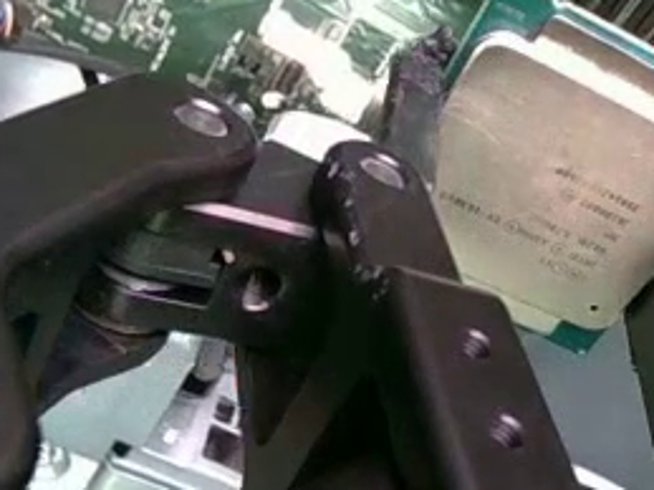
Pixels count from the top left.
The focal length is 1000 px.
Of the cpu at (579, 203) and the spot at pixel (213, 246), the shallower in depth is the spot at pixel (213, 246).
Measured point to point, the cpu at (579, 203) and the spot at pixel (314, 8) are 18.2 cm apart.
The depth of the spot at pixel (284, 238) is 10.9 cm.
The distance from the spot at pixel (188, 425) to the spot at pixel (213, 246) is 22.5 cm.
